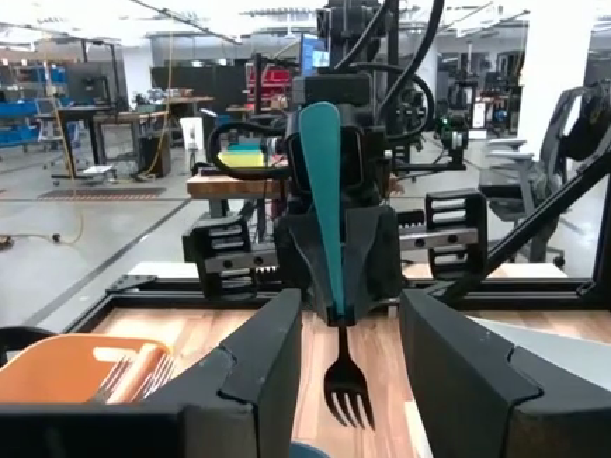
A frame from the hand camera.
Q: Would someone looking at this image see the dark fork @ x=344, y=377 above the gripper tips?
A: no
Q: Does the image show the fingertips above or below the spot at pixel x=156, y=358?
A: above
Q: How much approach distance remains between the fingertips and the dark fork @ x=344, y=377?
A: about 3.9 inches
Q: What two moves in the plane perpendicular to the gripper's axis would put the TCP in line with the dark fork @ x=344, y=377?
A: right by 0.2 inches, down by 3.8 inches
